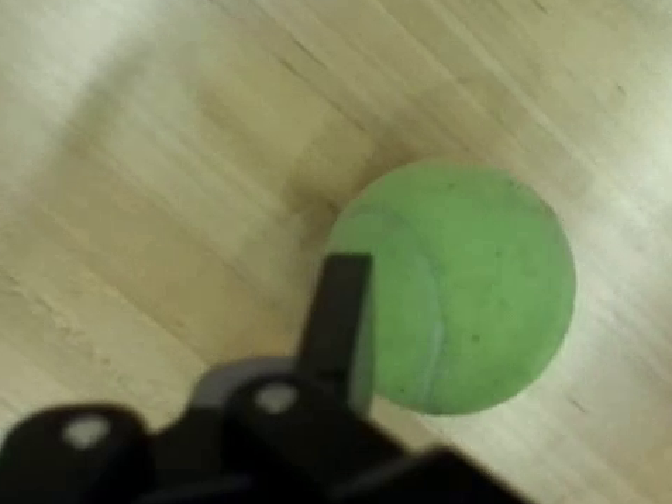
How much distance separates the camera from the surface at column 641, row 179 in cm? 28.8 cm
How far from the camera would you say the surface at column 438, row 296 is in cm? 23.4 cm
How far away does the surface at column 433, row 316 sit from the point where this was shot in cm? 23.5 cm
